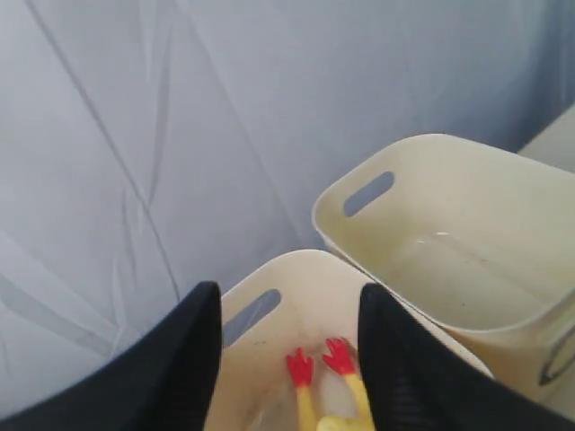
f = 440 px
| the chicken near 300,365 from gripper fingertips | 15.0 in |
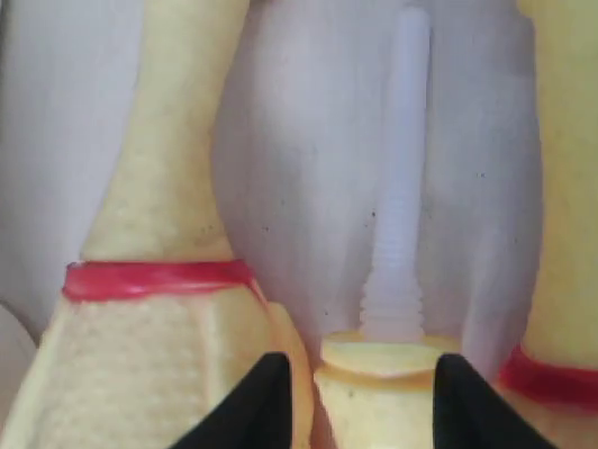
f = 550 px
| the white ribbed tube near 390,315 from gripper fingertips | 2.0 in |
